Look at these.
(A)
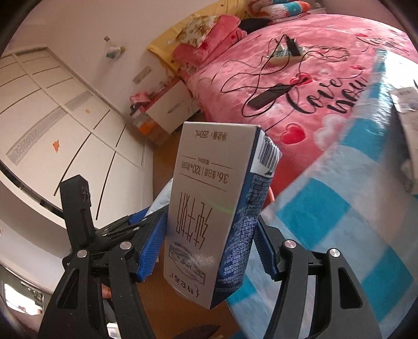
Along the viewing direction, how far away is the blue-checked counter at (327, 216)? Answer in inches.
approximately 4.4 inches

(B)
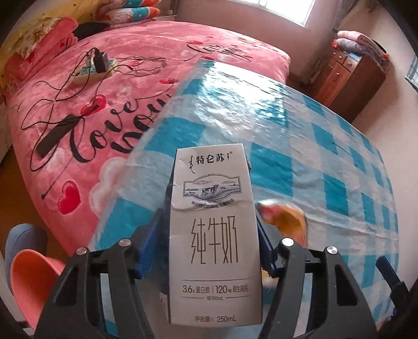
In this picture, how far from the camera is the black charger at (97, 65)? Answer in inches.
approximately 13.5 inches

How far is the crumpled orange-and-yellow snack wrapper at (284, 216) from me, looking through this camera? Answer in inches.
approximately 4.9 inches

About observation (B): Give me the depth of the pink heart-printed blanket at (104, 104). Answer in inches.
approximately 12.7 inches

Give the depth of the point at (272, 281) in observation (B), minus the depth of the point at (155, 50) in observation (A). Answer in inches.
-49.7 inches

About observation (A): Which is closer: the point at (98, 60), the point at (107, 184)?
the point at (107, 184)

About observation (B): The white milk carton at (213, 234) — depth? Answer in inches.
approximately 3.5 inches

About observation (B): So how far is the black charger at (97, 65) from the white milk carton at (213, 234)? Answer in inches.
approximately 22.9 inches

